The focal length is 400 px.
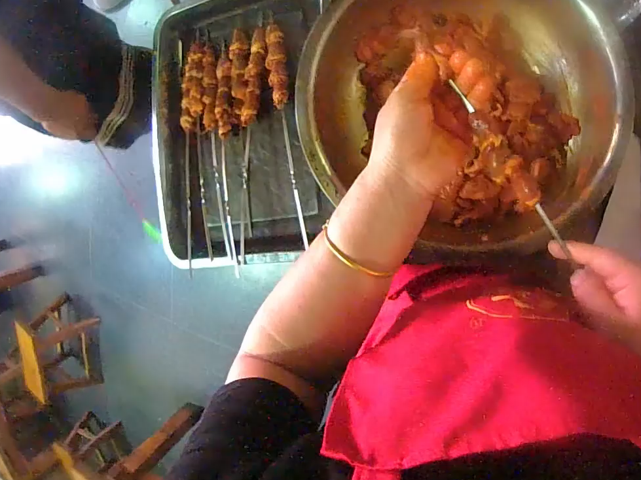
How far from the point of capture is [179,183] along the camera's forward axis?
57.3cm

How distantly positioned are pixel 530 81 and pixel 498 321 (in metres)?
0.332

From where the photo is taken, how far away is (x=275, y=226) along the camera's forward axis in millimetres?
577

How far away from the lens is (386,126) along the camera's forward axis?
0.306 metres

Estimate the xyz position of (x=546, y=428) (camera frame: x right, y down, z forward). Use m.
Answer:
(0.100, 0.091, 0.152)

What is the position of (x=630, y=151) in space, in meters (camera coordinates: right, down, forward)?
(0.377, -0.110, 0.380)

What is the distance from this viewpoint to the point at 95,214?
5.496ft

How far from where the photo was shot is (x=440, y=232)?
1.452ft

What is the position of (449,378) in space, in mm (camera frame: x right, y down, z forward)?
(70, 80, 211)

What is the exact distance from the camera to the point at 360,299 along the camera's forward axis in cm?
31.3

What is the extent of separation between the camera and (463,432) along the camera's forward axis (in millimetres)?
171

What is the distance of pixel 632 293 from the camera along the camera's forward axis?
0.234 meters

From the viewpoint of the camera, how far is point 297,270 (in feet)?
1.100
